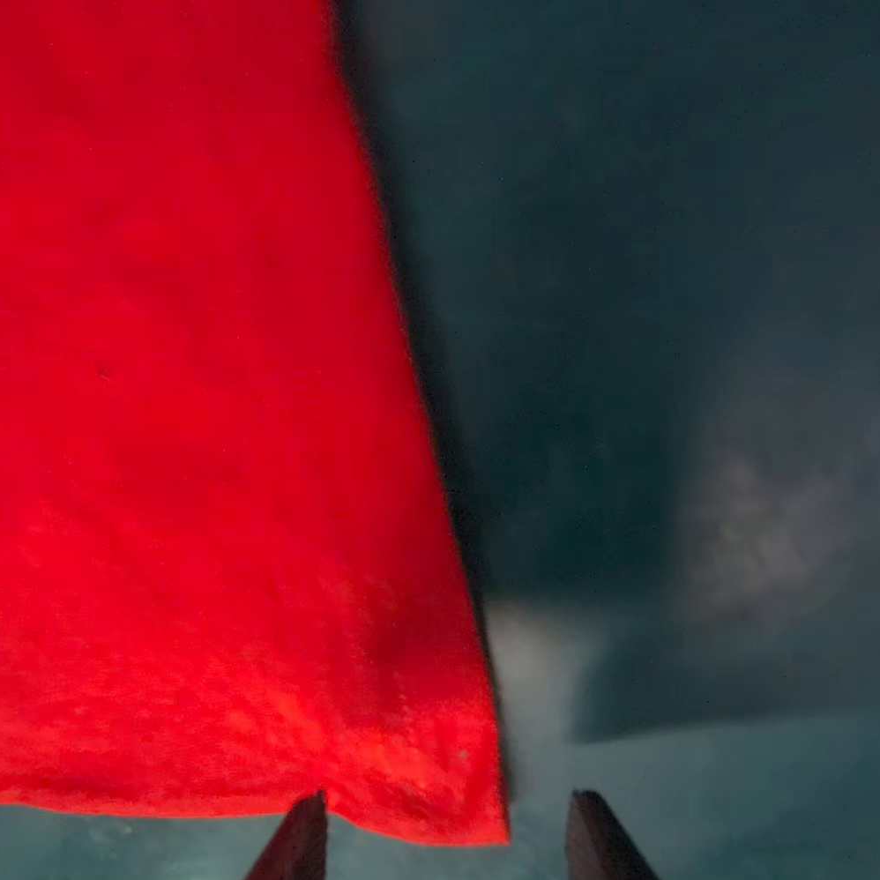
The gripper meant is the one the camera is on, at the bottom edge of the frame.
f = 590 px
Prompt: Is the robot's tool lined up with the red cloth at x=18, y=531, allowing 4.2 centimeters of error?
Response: nope

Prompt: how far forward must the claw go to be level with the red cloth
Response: 3.3 centimeters

